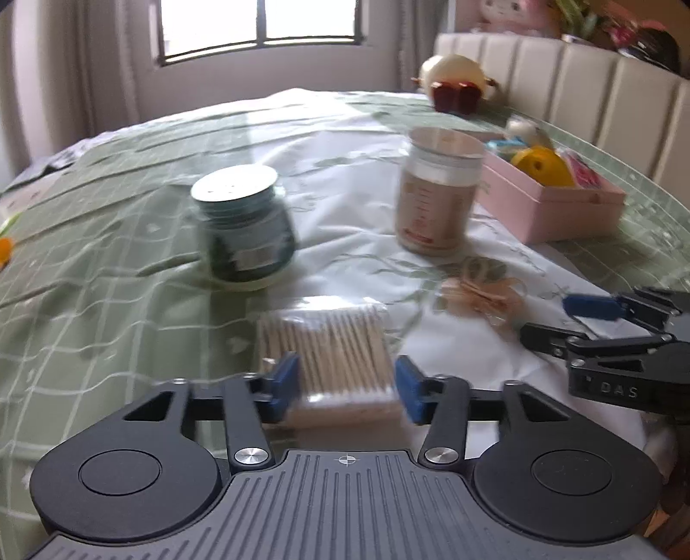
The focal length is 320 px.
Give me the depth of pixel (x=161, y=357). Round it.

0.18 m or so.

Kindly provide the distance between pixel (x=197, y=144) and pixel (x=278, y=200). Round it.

~0.49 m

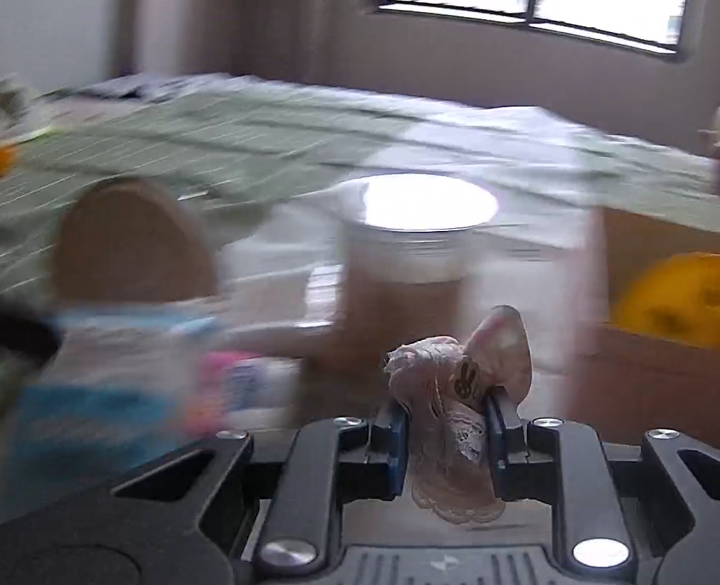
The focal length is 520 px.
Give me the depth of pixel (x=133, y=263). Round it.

0.26 m or so.

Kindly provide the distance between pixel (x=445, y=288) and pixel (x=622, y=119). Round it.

~2.05 m

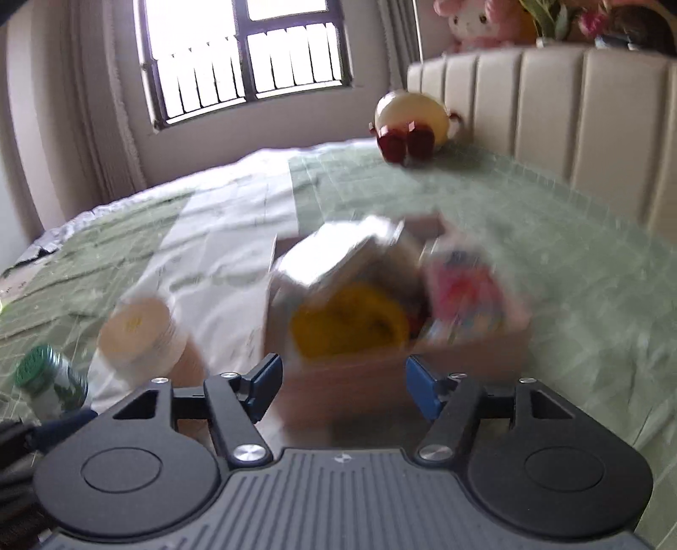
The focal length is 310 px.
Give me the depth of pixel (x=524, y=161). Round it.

0.59 m or so.

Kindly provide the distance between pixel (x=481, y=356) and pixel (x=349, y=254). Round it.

~0.12 m

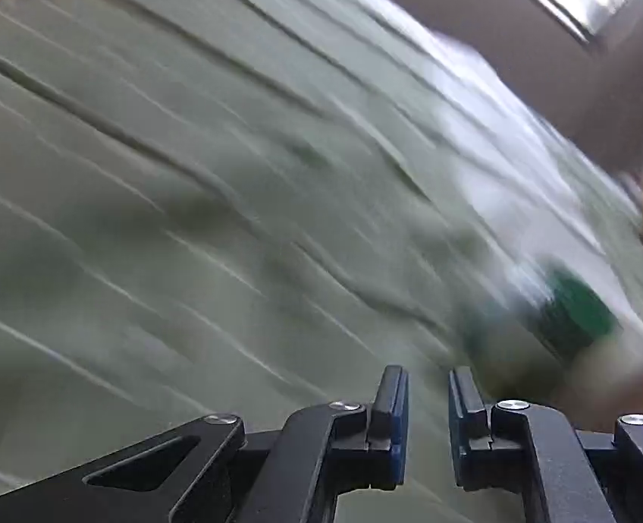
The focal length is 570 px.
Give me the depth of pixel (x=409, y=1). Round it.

2.01 m or so.

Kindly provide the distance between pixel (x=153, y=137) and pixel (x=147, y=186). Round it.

~0.04 m

